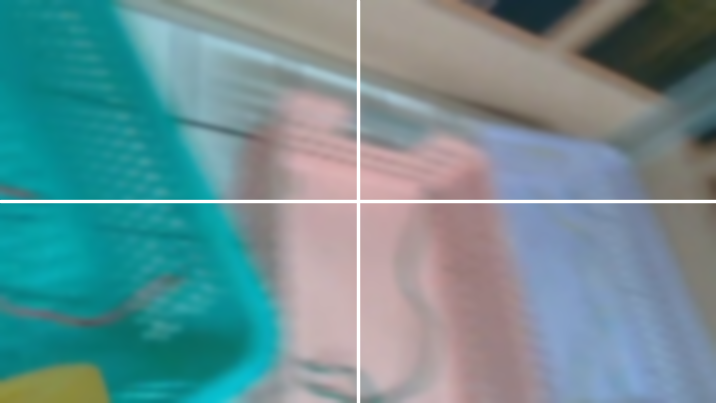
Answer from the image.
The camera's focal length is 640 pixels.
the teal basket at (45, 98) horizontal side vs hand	left
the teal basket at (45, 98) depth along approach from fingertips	12.8in
